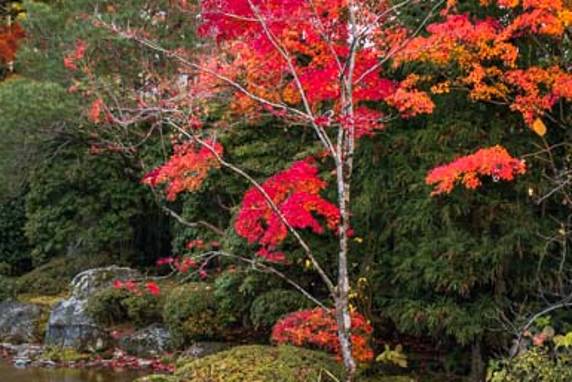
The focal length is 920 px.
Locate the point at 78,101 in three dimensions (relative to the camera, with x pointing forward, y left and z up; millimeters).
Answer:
(16212, 3716, 1592)

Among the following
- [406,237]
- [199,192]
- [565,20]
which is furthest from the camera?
[199,192]

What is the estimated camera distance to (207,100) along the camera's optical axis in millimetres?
13268

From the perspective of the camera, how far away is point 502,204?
1115 cm

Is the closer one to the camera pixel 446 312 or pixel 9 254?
pixel 446 312

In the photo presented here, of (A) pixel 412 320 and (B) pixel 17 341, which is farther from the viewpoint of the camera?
(B) pixel 17 341

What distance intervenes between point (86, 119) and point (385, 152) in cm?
673

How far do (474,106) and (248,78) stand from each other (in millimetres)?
2814

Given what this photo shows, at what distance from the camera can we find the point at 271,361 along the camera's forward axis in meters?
10.4

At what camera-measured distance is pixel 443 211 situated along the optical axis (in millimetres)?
11284

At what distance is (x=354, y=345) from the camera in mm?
11194

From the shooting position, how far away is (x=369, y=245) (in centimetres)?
1214

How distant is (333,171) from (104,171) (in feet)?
23.0

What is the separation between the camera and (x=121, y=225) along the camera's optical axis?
1744 cm

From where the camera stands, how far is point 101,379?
12.5 metres

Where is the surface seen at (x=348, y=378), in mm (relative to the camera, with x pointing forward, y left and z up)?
(10172, -671, -2034)

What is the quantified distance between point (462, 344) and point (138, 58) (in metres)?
7.91

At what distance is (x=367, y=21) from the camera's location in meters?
10.5

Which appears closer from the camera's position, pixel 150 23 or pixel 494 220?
pixel 494 220

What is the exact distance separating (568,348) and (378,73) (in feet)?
13.3

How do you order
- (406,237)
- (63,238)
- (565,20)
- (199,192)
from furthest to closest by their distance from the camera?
(63,238) → (199,192) → (406,237) → (565,20)

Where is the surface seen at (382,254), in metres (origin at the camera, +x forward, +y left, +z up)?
(12.01, -1.23, -0.82)

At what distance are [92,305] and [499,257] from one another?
6.98 metres
